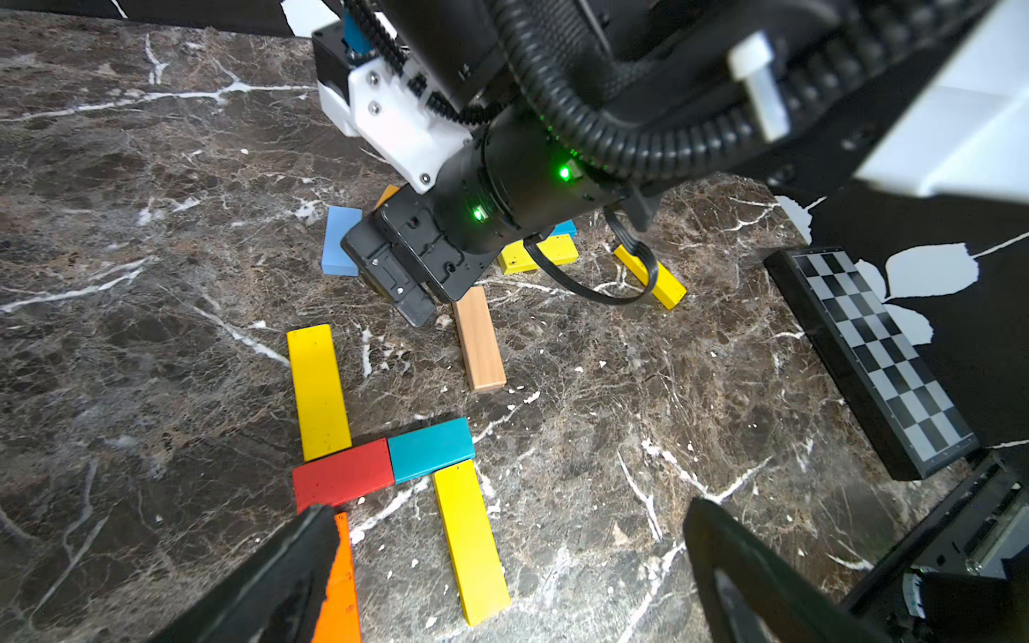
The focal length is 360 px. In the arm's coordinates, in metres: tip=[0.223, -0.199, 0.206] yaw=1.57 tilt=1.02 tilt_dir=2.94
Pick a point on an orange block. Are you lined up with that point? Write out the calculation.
Orange block: at (340, 585)
Going straight down, the gripper lands at: (421, 527)
Gap right in the image ≈ -0.047 m
Gap up in the image ≈ -0.028 m
Image right, in the arm's axes = (cos(yaw), sin(yaw)) = (cos(1.57), sin(1.57)) = (0.001, 1.000)
Image up, in the arm's axes = (-sin(yaw), cos(yaw)) = (-1.000, 0.001)
Move = gap right * image right + gap up * image up = -0.047 * (0.001, 1.000) + (-0.028) * (-1.000, 0.001) = (0.028, -0.047) m
Goal = tip + move = (0.223, -0.199) + (0.028, -0.047) = (0.251, -0.246) m
Length of the move = sqrt(0.028^2 + (-0.047)^2) = 0.055 m
Lined up (within 0.02 m)? 0.055 >= 0.02, so no
